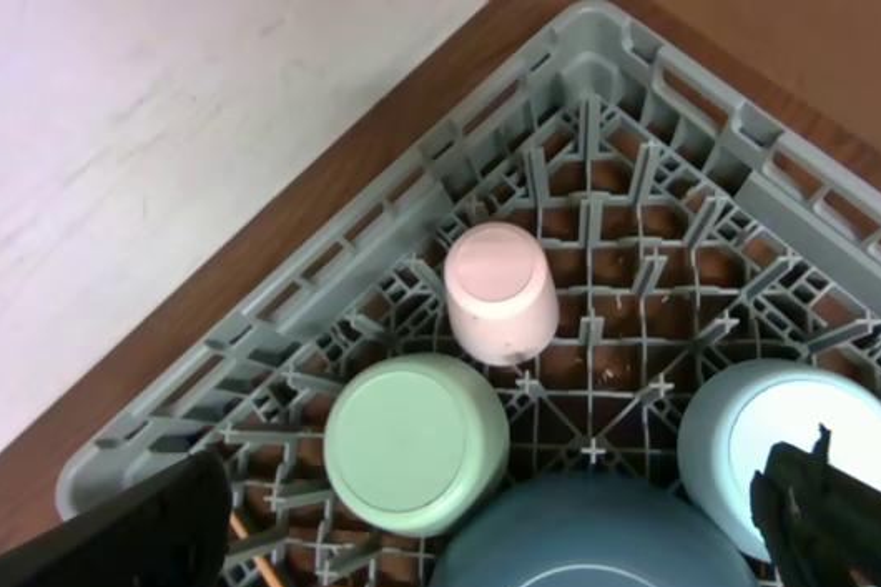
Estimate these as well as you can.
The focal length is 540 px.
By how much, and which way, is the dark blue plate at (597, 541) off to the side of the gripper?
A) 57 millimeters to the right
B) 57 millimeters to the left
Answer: A
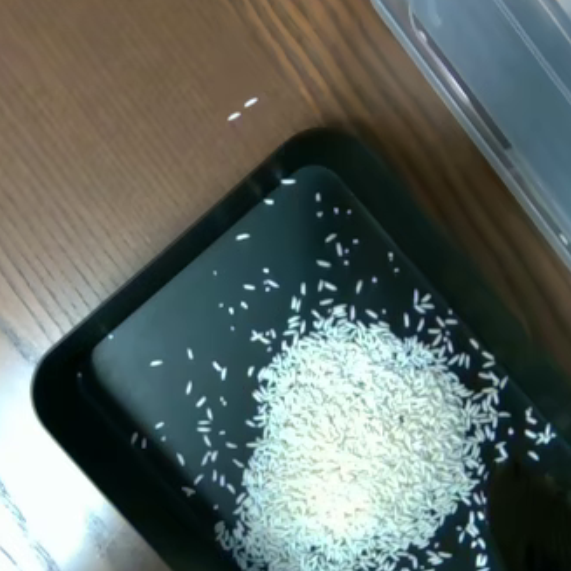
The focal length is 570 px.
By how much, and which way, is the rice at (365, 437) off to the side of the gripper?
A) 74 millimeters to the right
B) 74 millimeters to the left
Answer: A
